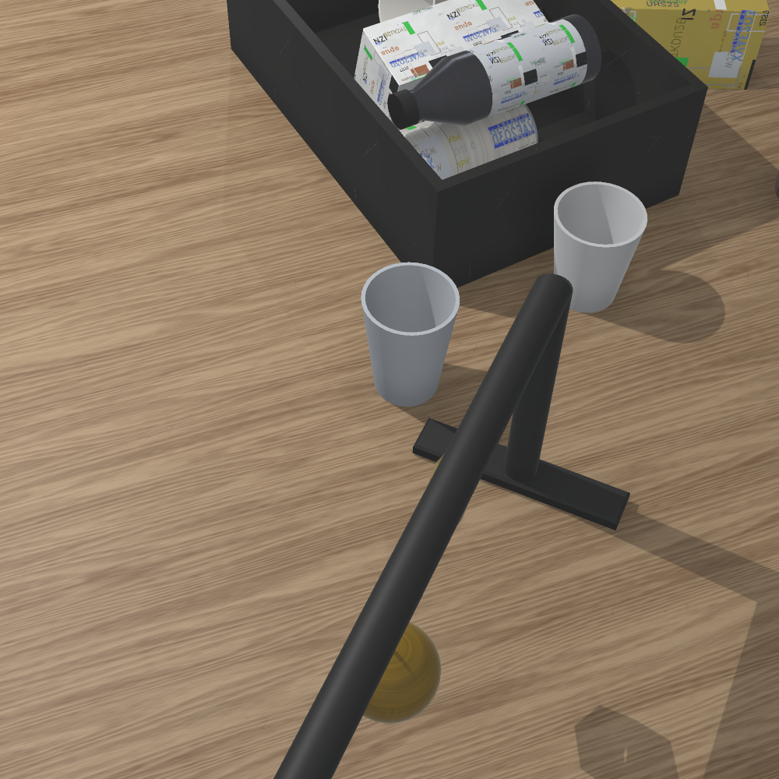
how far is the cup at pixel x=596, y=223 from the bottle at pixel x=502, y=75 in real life Around 146 mm.
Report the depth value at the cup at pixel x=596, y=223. Around 1038 mm.
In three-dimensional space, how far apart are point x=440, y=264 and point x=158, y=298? Around 234 mm.
